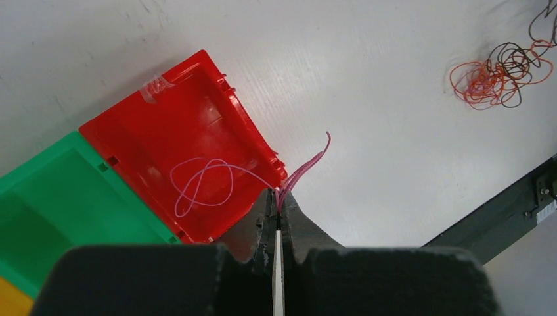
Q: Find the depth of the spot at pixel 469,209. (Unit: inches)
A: 19.7 inches.
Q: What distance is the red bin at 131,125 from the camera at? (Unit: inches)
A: 11.7 inches.
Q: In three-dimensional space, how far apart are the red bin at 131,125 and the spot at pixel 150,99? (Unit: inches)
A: 3.2 inches.
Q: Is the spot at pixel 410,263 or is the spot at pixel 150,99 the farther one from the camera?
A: The spot at pixel 150,99.
